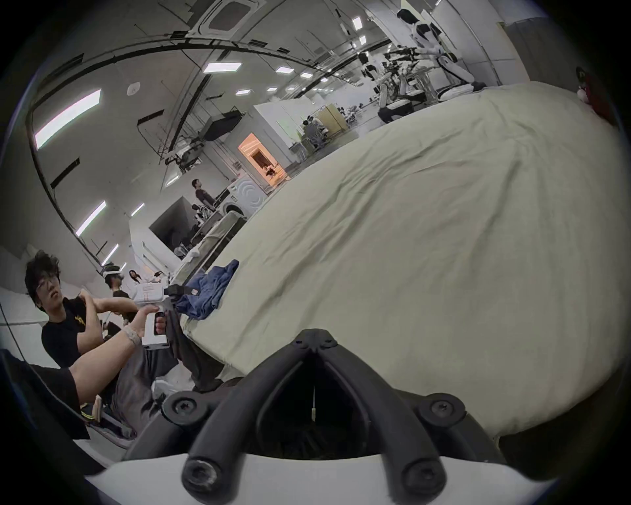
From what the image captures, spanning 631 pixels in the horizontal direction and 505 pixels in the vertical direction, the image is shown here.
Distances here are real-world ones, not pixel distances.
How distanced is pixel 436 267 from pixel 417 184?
0.17 metres

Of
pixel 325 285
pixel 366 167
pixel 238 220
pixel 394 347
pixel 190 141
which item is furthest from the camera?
pixel 190 141

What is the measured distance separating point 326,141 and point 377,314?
761.7 cm

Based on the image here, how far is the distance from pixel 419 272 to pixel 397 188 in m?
0.18

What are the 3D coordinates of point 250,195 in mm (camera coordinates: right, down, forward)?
(-1042, -920, 2782)

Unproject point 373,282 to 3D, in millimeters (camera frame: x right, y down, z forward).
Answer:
(61, 31, 189)

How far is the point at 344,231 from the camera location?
29.5 centimetres

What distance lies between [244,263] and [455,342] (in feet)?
1.79

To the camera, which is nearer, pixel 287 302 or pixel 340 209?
pixel 287 302

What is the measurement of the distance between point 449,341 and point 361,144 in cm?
86.7

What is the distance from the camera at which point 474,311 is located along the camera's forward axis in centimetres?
10.2

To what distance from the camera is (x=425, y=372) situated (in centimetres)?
9.9

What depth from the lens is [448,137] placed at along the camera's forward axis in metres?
0.30

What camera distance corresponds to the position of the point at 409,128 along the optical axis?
51.9 centimetres

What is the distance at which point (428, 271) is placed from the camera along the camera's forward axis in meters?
0.15

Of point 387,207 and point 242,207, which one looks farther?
point 242,207

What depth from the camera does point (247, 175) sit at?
2.84 meters

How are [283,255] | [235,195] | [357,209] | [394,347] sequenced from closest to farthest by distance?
[394,347]
[357,209]
[283,255]
[235,195]

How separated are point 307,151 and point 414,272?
7.62m

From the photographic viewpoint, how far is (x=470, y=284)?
11.6cm

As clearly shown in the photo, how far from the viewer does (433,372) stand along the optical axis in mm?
95

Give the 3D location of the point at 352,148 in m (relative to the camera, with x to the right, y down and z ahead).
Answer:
(0.176, -0.506, 0.803)
